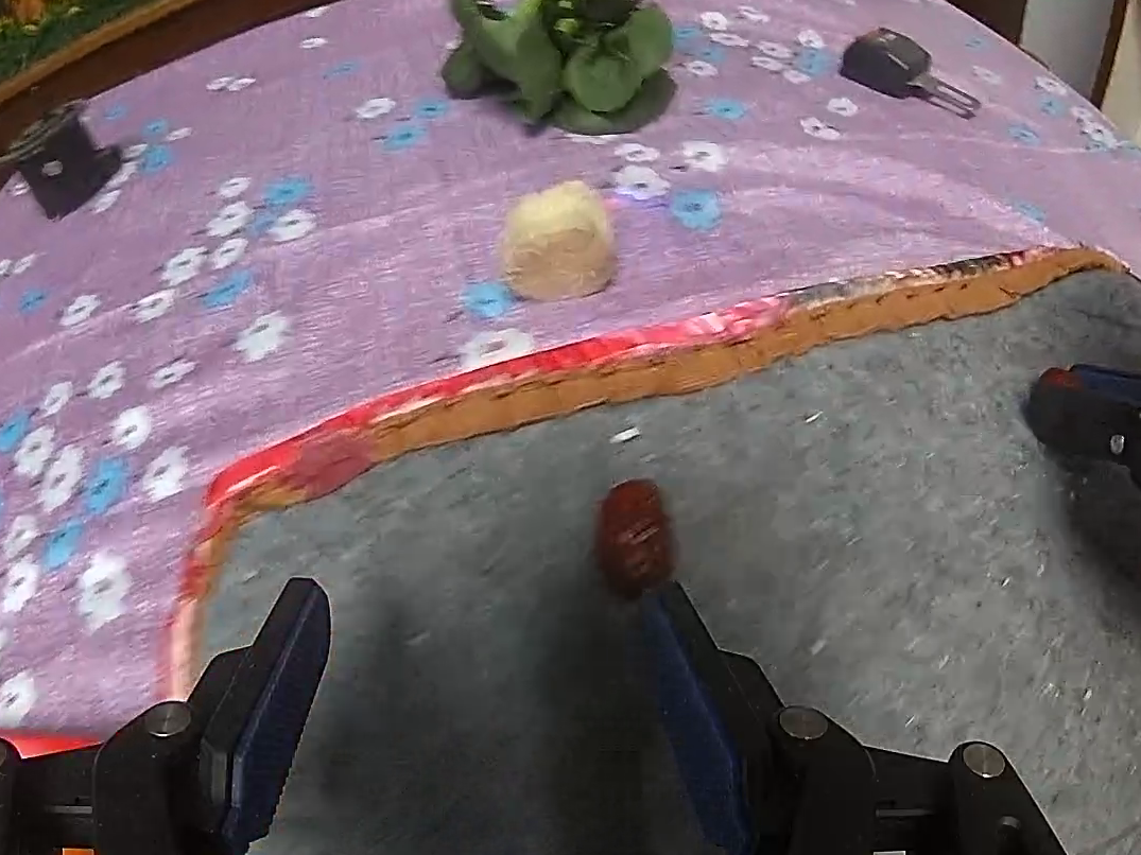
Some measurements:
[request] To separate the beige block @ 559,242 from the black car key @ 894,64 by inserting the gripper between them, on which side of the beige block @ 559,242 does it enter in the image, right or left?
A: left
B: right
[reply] B
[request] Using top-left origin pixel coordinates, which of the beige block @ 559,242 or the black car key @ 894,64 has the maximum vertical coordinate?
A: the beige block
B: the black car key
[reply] A
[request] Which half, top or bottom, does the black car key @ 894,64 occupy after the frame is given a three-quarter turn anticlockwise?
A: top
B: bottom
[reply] B
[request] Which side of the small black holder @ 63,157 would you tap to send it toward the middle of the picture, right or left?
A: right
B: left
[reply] B
